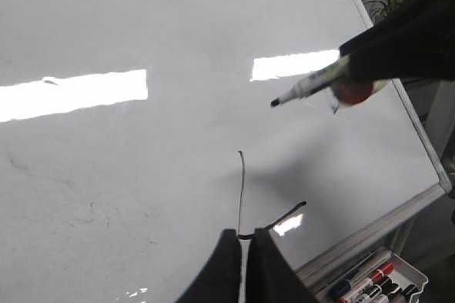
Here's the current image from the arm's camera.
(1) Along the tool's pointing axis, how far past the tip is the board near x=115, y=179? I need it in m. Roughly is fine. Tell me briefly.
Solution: It's 0.14 m.
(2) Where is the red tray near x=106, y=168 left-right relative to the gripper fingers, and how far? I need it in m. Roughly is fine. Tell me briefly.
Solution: I don't see a red tray.
